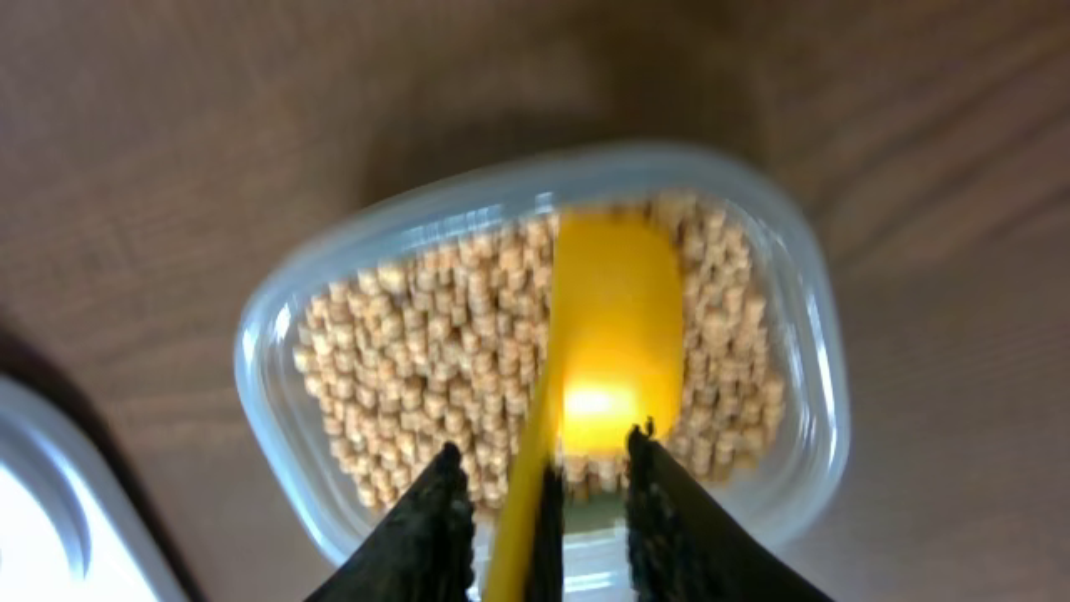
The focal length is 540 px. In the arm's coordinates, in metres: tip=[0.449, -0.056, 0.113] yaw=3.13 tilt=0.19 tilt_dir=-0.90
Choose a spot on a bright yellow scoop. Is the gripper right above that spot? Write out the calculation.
Bright yellow scoop: pixel (611, 383)
Spot straight below the gripper: (570, 301)
Gap right in the picture ≈ 0.015 m
Gap up in the picture ≈ 0.005 m (measured parallel to the ground, though from here the point appears below the landing spot)
Picture right, in the arm's axes = (cos(yaw), sin(yaw)) = (cos(3.13), sin(3.13)) = (-1.000, 0.012)
Picture up, in the arm's axes = (-sin(yaw), cos(yaw)) = (-0.012, -1.000)
Move = gap right · picture right + gap up · picture up = 0.015 · (-1.000, 0.012) + 0.005 · (-0.012, -1.000) = (-0.015, -0.005) m
Goal = tip + move = (0.449, -0.056) + (-0.015, -0.005) = (0.434, -0.061) m
Distance to move = √((-0.015)² + (-0.005)²) = 0.016 m
Lined up (within 0.02 m)? 0.016 < 0.02, so yes
